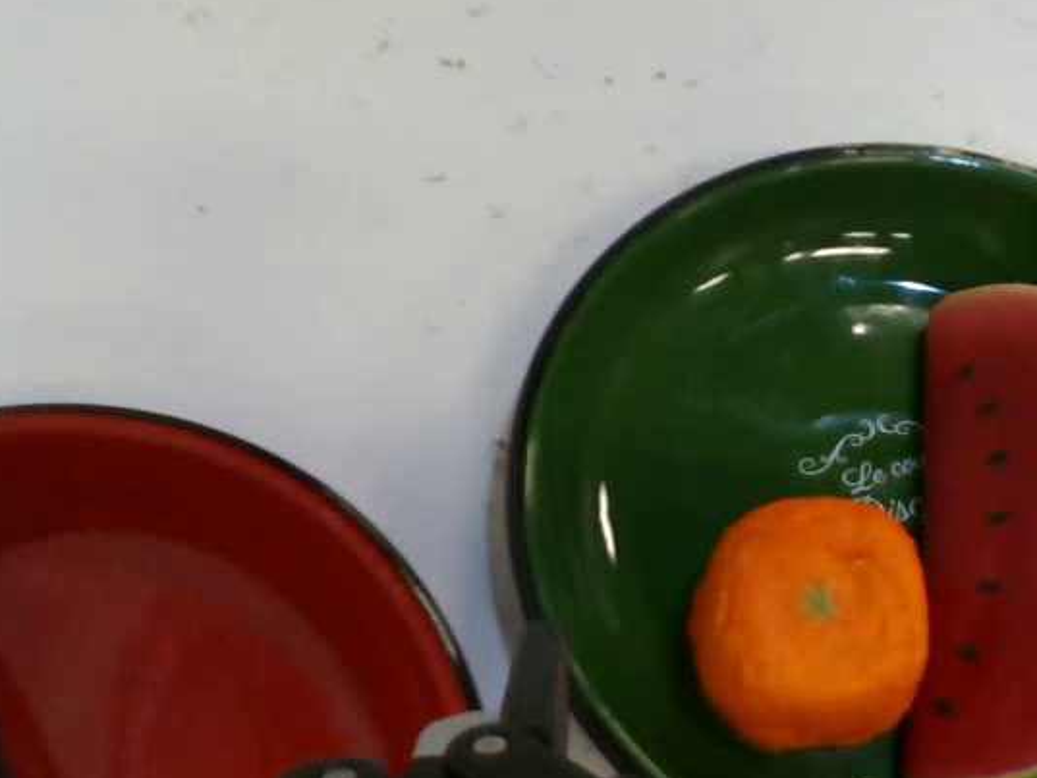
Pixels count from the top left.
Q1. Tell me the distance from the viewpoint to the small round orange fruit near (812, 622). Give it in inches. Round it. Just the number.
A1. 11

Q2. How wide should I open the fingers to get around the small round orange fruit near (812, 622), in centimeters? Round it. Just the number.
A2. 6

